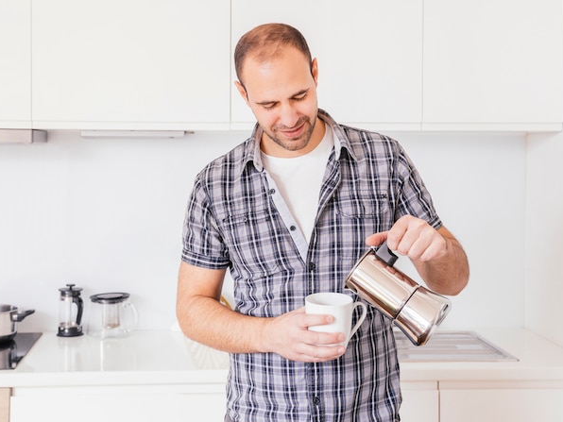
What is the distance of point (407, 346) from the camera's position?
2175mm

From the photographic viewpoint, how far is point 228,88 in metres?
2.08

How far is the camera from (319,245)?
1.38 metres

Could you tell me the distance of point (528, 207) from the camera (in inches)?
96.4

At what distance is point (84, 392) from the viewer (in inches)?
75.0

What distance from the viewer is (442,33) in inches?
82.3

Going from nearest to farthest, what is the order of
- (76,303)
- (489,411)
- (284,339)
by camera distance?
(284,339)
(489,411)
(76,303)

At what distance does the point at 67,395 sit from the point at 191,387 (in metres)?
0.37

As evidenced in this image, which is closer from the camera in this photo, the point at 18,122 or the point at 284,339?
the point at 284,339

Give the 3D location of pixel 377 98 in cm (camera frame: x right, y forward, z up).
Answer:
(31, 209, 37)

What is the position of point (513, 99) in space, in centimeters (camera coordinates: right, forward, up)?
(77, 212, 37)

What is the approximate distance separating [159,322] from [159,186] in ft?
1.71

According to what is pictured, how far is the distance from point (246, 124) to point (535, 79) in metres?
0.97

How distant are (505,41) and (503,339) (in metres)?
1.04

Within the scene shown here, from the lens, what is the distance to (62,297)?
2.31m

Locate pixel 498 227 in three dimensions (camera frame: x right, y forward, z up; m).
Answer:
(0.84, 2.47, -0.06)

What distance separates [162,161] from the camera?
2.43m

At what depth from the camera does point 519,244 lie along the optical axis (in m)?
2.48

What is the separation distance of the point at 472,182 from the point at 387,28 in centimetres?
73

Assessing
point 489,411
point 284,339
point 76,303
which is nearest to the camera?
point 284,339

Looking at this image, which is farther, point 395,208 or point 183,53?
point 183,53

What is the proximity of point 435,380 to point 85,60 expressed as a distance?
4.90ft

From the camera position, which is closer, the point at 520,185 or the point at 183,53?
the point at 183,53
